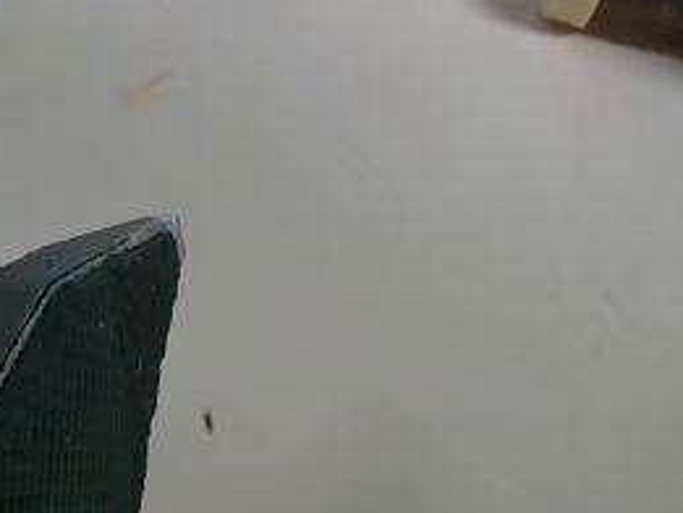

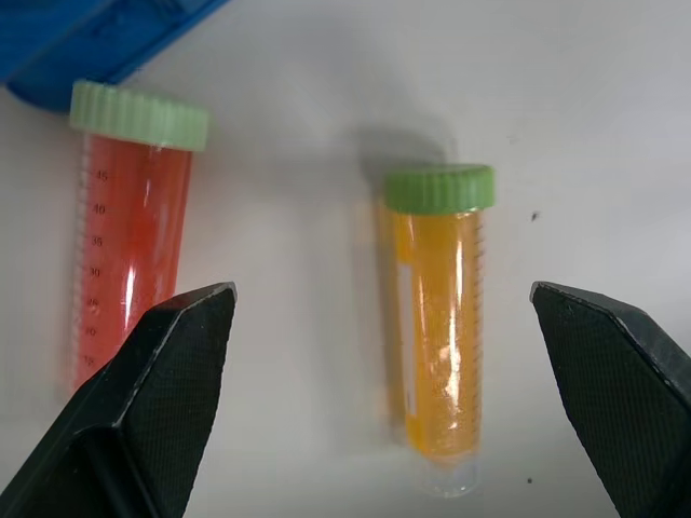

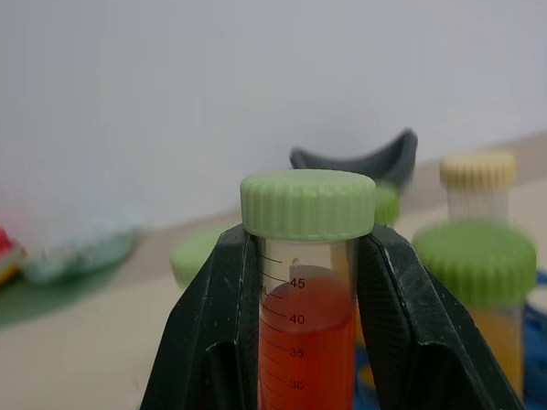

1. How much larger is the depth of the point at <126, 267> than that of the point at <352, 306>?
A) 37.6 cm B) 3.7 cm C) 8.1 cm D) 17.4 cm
A
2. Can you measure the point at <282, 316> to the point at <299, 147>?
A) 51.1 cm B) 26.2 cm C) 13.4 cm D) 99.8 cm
A
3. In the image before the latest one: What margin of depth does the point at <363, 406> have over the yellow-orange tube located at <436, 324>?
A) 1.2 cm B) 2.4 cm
B
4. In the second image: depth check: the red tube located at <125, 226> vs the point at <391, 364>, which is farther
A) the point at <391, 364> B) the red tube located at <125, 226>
A
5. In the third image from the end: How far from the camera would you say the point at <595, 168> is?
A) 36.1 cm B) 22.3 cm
B
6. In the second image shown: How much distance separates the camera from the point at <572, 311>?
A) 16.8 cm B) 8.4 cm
B
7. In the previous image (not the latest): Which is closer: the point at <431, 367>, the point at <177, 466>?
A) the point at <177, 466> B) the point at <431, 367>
A
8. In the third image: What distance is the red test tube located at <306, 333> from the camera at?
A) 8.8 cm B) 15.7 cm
A
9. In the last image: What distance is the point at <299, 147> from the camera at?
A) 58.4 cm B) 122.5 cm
A
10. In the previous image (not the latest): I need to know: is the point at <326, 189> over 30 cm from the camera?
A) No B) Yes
A
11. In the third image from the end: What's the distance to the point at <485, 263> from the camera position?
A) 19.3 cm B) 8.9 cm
A
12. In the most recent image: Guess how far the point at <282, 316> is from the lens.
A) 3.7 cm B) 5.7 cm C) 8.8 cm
C
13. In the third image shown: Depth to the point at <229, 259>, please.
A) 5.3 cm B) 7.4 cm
B
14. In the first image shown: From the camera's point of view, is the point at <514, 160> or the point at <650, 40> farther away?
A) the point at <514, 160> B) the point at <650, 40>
B
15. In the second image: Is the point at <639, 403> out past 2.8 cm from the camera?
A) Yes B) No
A
